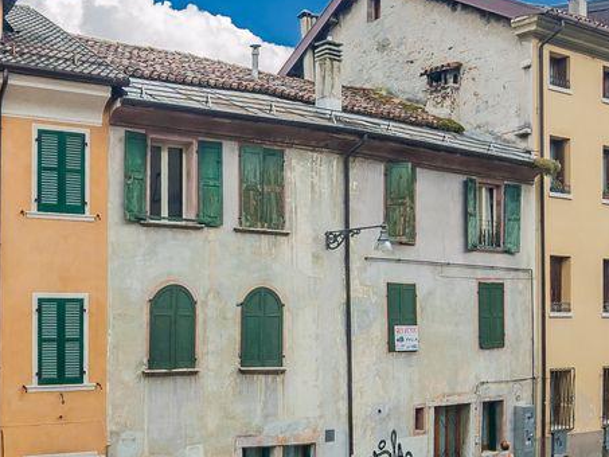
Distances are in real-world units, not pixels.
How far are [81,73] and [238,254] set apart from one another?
5.13 m

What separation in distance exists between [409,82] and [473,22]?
108 inches

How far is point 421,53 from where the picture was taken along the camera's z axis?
27.0 meters

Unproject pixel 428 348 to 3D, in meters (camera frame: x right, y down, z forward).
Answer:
(3.13, 3.14, 20.42)

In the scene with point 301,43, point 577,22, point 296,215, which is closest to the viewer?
point 296,215

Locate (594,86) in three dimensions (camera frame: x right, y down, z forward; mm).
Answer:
(8763, -4276, 26137)

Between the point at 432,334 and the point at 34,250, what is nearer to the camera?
the point at 34,250

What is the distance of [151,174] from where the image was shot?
16.3 meters

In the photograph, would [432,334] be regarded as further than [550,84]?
No

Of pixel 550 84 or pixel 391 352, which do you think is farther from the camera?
pixel 550 84

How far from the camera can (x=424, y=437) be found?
789 inches

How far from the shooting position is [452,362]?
21058 millimetres

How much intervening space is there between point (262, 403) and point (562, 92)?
1409cm

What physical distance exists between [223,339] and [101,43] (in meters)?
9.04

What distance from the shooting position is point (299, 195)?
18.1m

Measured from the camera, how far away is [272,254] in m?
17.5

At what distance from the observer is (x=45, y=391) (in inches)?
559

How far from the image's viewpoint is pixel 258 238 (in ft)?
56.9

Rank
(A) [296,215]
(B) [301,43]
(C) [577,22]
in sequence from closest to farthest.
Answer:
(A) [296,215], (C) [577,22], (B) [301,43]

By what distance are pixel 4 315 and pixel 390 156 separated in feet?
33.8

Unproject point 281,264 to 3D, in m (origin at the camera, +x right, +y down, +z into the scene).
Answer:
(-0.55, 0.82, 17.67)

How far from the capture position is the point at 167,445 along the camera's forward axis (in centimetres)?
1550

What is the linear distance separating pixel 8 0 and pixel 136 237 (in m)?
5.76
